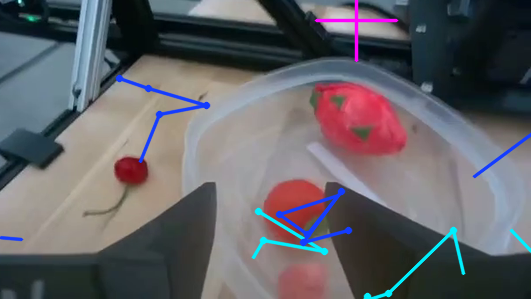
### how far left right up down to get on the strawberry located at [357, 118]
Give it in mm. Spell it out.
Right sixty-six millimetres, then up three millimetres

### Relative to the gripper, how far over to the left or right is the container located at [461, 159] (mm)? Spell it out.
Right one hundred sixty millimetres

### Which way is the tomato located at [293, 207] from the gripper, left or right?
Right

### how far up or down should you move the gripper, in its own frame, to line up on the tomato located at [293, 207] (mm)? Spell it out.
Down thirty-eight millimetres

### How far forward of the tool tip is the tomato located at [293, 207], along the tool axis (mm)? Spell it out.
Forty-six millimetres

